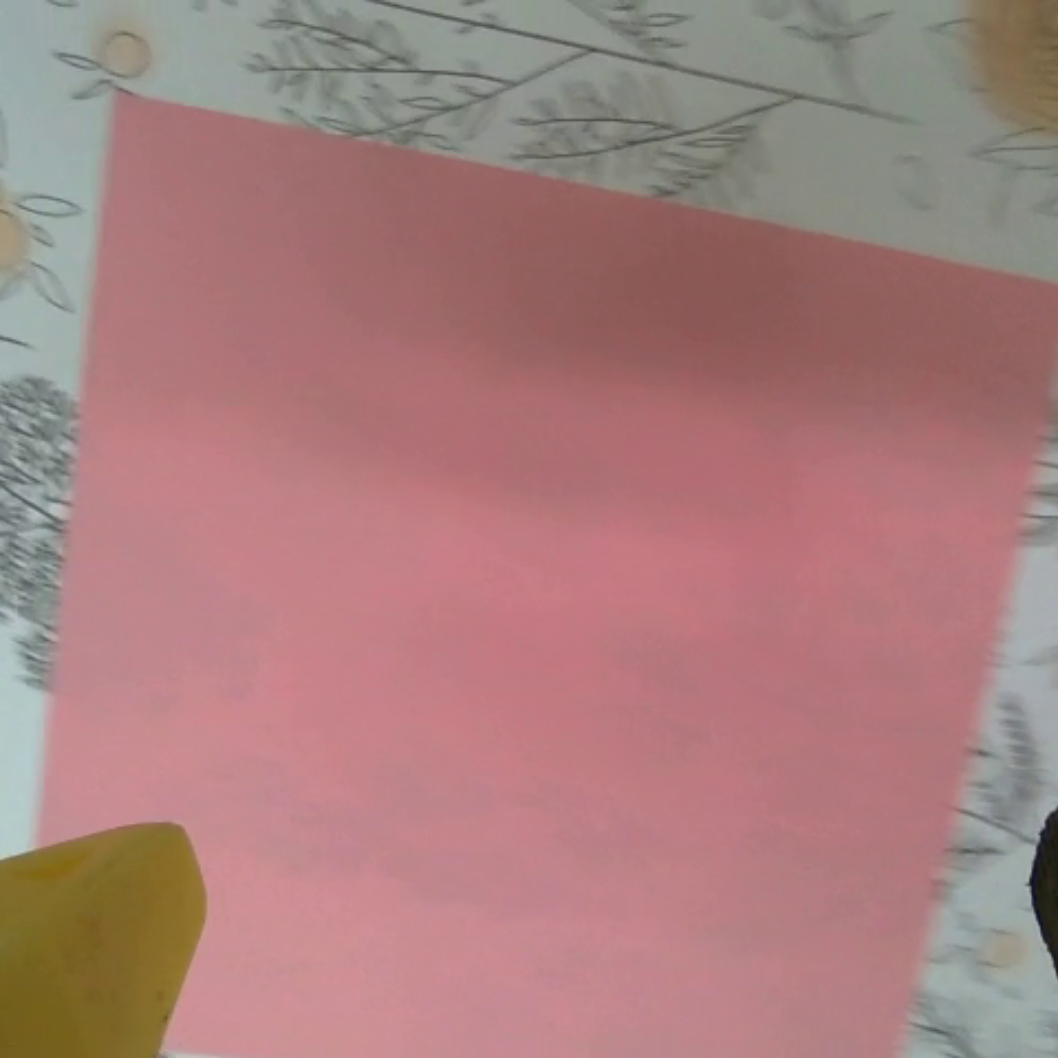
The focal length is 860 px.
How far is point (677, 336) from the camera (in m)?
0.169
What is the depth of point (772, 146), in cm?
16.6
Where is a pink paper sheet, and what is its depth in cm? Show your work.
Position in the image: (543, 538)
Opposite edges: (69, 556), (971, 731)
Size in the image = √((971 - 69)² + (731 - 556)²) = 919 px
Actual size ≈ 18.8 cm
Distance = focal length × actual size / size in the image = 860 × 18.8 / 919 = 17.6 cm
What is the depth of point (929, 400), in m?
0.174
